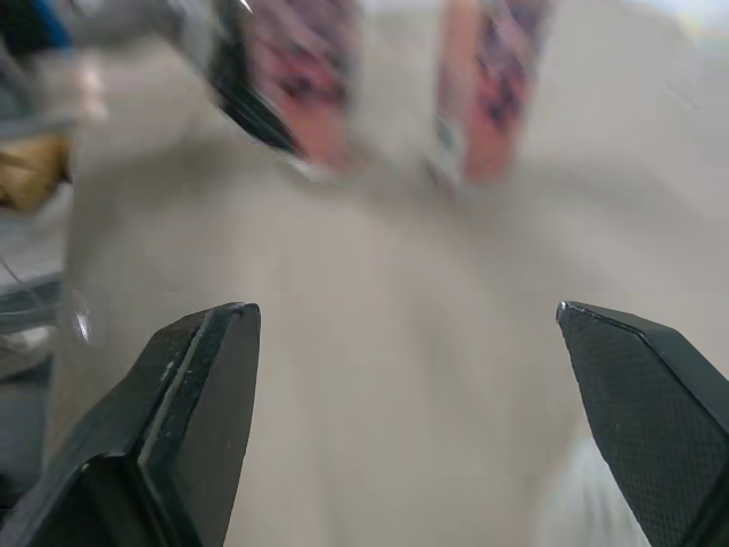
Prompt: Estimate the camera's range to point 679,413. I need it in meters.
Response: 0.064m.

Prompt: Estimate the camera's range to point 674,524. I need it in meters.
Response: 0.064m.

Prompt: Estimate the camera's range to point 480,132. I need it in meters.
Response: 0.309m.

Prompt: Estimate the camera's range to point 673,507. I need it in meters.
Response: 0.065m.

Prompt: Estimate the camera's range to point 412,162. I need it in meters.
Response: 0.369m.

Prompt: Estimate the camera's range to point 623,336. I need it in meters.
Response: 0.078m.

